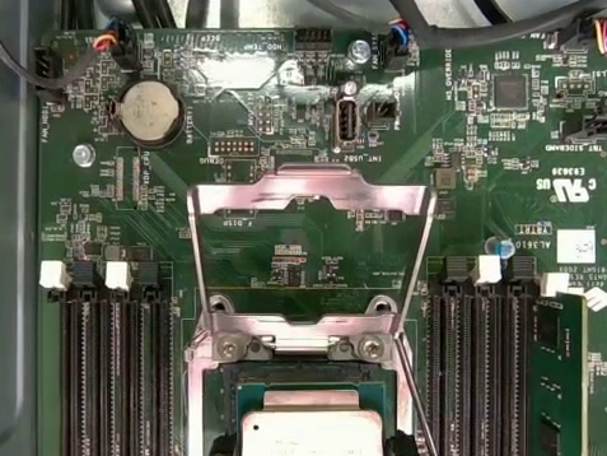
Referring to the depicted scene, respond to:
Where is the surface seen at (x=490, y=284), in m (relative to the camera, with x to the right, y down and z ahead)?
(0.060, 0.018, 0.164)

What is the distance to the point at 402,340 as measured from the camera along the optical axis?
170 millimetres

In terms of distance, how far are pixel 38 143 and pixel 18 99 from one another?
1.6 cm

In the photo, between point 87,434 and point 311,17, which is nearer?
point 87,434

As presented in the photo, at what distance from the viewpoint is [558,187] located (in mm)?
177

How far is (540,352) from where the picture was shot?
0.163 m

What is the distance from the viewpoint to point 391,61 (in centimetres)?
16.8

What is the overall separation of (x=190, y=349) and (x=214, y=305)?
1.7 centimetres

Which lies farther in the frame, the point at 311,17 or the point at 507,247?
the point at 311,17

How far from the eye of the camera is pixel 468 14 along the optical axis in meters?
0.190

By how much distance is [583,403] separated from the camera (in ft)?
0.465

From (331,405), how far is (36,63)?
0.144m

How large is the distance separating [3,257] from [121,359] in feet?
0.164

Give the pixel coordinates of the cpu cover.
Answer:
(307, 186)

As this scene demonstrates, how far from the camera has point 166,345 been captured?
0.546ft

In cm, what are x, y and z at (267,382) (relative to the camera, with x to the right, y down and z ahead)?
(-1.1, 4.7, 15.2)

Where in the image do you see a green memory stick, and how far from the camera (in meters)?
[555, 400], 0.154 meters

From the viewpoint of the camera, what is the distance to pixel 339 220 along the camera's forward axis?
17.3 centimetres
